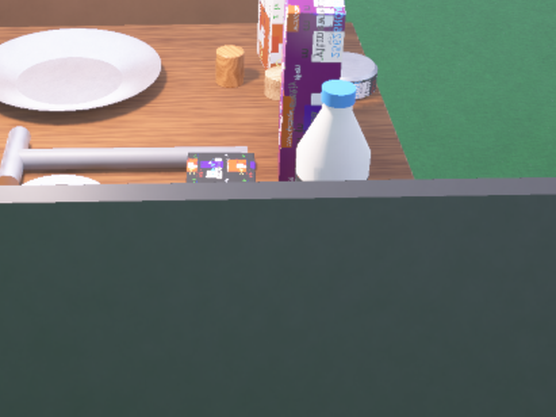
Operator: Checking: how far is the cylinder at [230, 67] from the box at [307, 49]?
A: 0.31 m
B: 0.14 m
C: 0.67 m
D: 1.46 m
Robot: A: 0.31 m
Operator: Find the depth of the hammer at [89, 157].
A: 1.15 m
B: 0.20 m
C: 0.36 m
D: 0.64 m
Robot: A: 1.15 m
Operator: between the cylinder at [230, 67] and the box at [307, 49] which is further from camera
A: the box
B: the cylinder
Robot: B: the cylinder
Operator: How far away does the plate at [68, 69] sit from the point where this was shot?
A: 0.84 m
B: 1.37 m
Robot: B: 1.37 m
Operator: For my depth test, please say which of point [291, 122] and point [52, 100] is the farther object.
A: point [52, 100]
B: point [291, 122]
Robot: A: point [52, 100]
